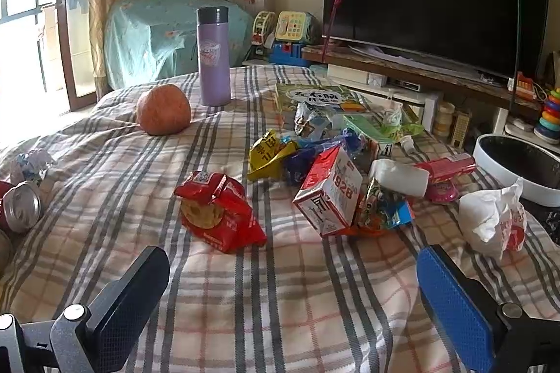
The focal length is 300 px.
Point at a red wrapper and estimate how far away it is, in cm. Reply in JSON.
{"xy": [215, 211], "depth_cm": 24.5}
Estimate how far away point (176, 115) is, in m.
0.449
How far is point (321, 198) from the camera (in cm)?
24.7
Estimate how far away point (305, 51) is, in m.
1.544
